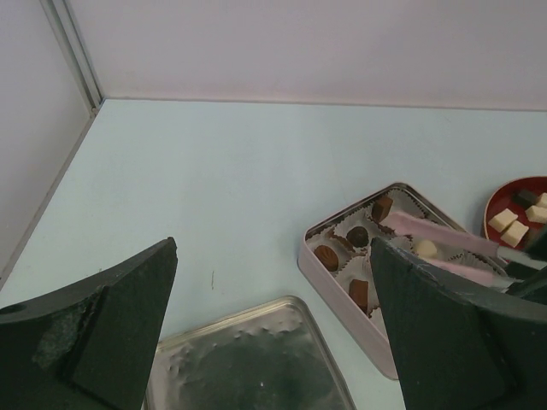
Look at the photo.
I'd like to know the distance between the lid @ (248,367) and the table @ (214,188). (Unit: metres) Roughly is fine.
0.26 metres
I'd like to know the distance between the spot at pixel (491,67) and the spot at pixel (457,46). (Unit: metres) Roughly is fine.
0.09 metres
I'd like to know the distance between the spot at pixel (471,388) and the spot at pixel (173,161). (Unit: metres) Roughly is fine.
0.52 metres
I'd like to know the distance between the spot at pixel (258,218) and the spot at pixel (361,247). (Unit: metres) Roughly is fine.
0.14 metres
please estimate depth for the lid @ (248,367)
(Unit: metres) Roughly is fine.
0.34 metres
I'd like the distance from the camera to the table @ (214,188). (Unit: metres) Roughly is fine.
0.50 metres
